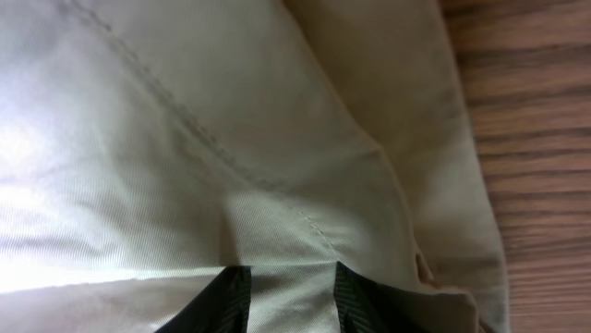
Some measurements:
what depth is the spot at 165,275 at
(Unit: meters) 0.088
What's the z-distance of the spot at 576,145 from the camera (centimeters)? 6.4
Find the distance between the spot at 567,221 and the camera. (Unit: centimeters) 7.8
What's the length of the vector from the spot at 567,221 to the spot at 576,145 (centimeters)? 2.6
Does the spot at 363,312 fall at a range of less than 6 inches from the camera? Yep.
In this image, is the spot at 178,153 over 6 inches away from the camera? Nope.
